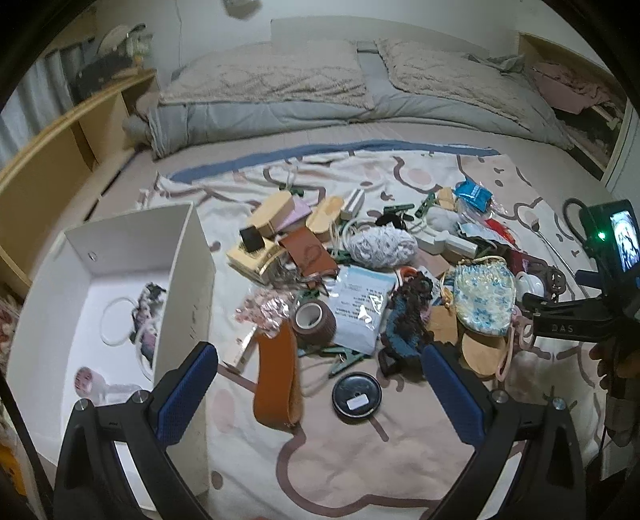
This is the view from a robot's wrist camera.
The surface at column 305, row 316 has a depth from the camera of 24.4 centimeters.
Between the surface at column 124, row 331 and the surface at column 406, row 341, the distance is 35.3 centimeters.
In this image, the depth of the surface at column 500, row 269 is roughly 25.9 centimeters.
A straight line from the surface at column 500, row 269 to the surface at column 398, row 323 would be 17.8 centimeters long.
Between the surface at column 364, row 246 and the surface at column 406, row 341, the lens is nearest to the surface at column 406, row 341.
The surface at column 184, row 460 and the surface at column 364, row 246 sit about 28.3 centimeters from each other.
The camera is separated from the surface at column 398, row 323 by 21.7 centimeters.
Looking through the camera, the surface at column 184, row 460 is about 13.3 centimeters away.
